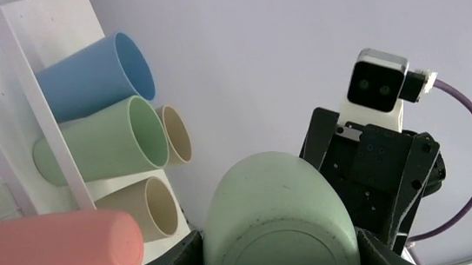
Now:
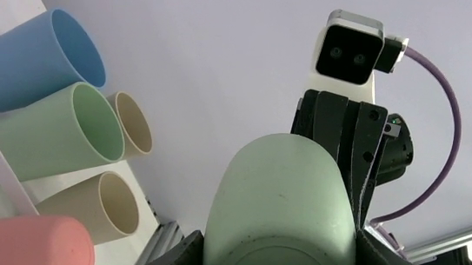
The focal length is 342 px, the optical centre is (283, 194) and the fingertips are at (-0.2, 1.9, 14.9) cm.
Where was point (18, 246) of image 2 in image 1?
[84, 234]
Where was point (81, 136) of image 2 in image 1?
[134, 143]
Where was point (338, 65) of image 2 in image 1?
[366, 95]
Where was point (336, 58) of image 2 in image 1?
[364, 89]
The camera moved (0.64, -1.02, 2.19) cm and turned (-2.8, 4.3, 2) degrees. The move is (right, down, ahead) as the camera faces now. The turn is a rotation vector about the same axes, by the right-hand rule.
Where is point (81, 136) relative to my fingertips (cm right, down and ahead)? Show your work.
In image 1: (134, 143)
Lens distortion: small, but the shift is too small to rely on once the turn is undone
Estimated depth ≈ 31.9 cm
Right of the camera ≈ -19.1 cm
Down from the camera ≈ -5.5 cm
From the fingertips = (right, down, depth) - fingertips = (-19.1, -5.5, 31.9) - (-0.2, 1.9, 14.9) = (-18.9, -7.4, 17.0) cm
Would closing now pinch that exact spot? no
